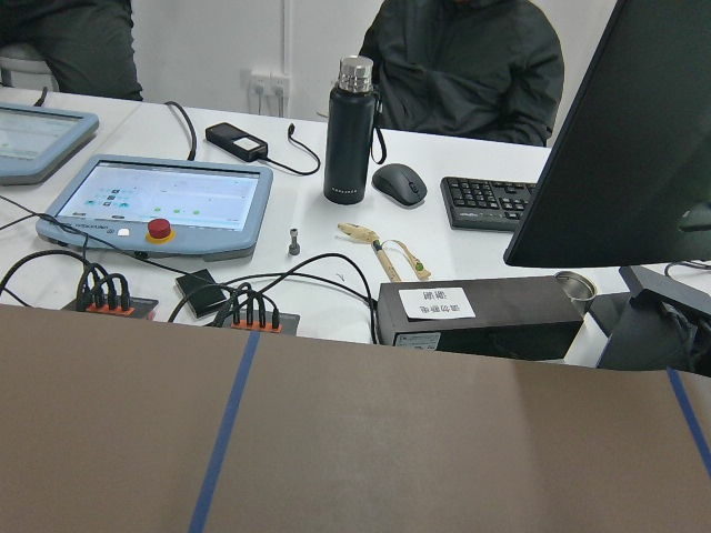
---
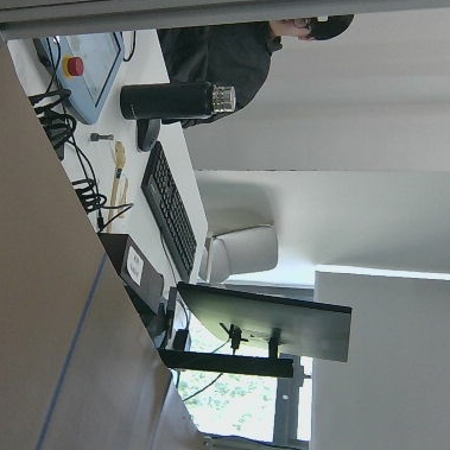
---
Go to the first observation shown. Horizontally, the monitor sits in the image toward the right.
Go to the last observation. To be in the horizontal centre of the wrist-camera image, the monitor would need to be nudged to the left.
